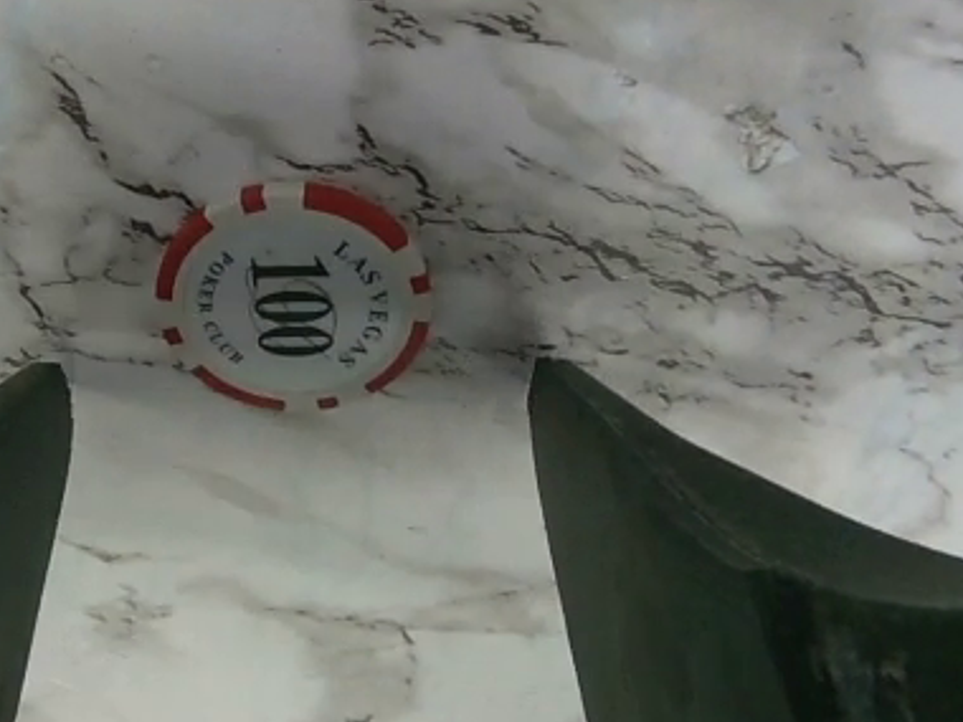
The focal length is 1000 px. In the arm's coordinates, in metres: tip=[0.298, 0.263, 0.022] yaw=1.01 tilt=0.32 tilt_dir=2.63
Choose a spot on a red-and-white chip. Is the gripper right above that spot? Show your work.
Red-and-white chip: at (292, 290)
Where the gripper would land: (302, 360)
Error right in the picture ~ -0.001 m
Error up in the picture ~ 0.013 m
Picture right, in the arm's axes = (cos(yaw), sin(yaw)) = (cos(1.01), sin(1.01)) = (0.532, 0.847)
Picture up, in the arm's axes = (-sin(yaw), cos(yaw)) = (-0.847, 0.532)
Move = error right * picture right + error up * picture up = -0.001 * (0.532, 0.847) + 0.013 * (-0.847, 0.532) = (-0.012, 0.006) m
New position = tip + move = (0.298, 0.263) + (-0.012, 0.006) = (0.286, 0.269) m
Distance to move = sqrt((-0.012)**2 + 0.006**2) = 0.013 m
Lined up (within 0.02 m)? 0.013 < 0.02, so yes
